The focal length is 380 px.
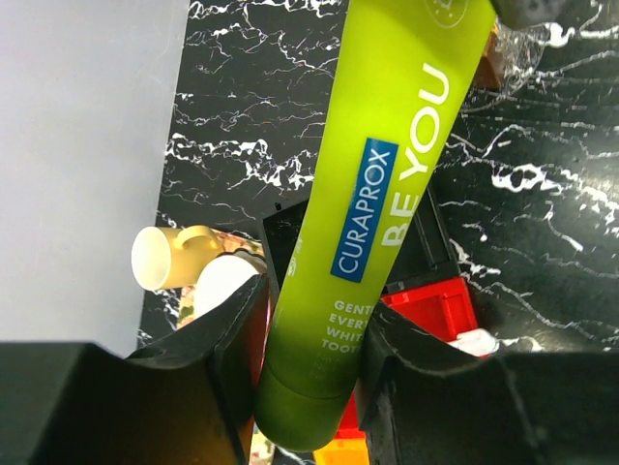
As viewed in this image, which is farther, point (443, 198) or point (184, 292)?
point (184, 292)

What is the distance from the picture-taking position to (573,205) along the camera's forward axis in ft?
1.066

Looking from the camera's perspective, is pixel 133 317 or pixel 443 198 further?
pixel 133 317

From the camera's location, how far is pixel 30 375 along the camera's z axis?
0.032m

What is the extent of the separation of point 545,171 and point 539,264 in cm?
8.4

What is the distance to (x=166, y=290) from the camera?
2.044 ft

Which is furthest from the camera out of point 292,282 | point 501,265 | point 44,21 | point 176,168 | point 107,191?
point 176,168

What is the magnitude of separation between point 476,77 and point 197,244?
0.368 meters

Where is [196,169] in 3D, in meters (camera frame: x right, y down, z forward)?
(-0.177, -0.104, 0.585)

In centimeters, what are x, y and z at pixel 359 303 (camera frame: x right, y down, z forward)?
(1.2, 1.6, 9.1)

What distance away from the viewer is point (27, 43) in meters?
0.445

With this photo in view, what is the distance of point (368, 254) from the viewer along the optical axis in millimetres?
86

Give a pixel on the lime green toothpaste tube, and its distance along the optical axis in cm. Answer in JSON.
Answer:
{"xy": [387, 194], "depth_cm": 8.2}

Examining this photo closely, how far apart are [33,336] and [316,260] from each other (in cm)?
60.5

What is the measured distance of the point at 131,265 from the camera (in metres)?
0.627

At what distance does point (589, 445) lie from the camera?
1.16 inches

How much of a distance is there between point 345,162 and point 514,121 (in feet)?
1.106

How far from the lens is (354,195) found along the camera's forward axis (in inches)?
3.24
